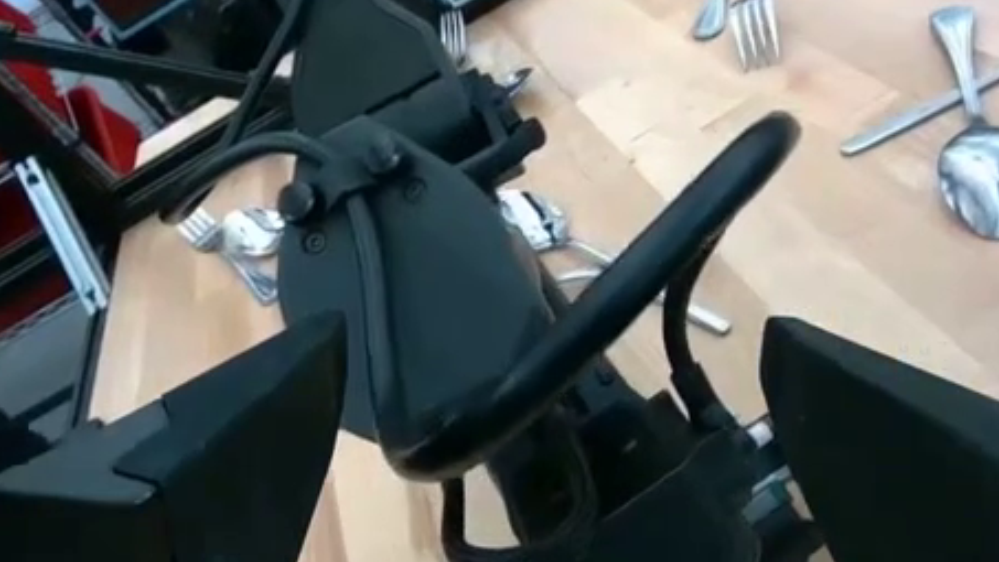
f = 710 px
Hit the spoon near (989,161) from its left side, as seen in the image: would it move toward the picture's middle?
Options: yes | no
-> no
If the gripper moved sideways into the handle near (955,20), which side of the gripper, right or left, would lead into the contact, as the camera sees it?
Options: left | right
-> right
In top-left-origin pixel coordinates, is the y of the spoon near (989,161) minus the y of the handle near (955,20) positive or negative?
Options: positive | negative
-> positive
